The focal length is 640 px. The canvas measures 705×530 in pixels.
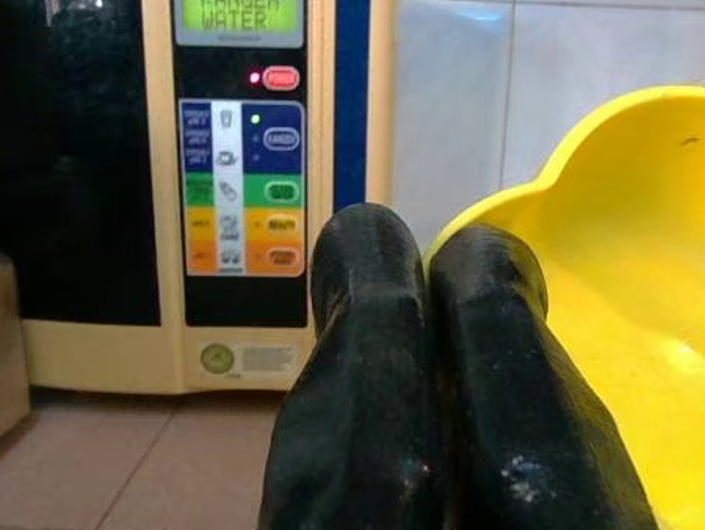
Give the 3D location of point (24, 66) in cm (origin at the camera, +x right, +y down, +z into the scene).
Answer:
(-17.8, -10.7, 34.0)

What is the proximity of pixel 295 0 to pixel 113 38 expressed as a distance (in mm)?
99

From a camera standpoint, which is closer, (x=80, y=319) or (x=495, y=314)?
(x=495, y=314)

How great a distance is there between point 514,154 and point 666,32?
0.154 metres

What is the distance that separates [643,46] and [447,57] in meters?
0.158

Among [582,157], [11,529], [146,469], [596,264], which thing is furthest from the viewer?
[146,469]

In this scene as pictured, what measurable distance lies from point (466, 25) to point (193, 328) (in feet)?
1.027

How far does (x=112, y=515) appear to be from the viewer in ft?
1.046

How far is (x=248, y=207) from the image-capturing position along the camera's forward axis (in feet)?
1.165

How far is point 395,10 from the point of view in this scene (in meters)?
0.333

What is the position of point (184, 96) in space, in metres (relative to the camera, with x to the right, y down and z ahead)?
(-0.091, -0.091, 0.338)

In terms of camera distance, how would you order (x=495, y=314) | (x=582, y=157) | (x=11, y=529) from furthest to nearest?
1. (x=11, y=529)
2. (x=582, y=157)
3. (x=495, y=314)

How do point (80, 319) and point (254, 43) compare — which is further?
point (80, 319)

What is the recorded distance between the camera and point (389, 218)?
0.105m

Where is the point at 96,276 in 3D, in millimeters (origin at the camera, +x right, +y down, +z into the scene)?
(-147, 6, 367)

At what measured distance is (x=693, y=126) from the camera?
151mm

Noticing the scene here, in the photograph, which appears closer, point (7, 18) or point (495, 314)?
point (495, 314)

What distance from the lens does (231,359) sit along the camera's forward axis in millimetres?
381

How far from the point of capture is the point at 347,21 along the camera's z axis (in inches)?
12.94

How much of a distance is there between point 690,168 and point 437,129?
36.0 centimetres

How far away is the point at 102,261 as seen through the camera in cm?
36.5

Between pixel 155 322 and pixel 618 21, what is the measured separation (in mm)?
411

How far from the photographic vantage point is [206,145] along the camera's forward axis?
1.133ft
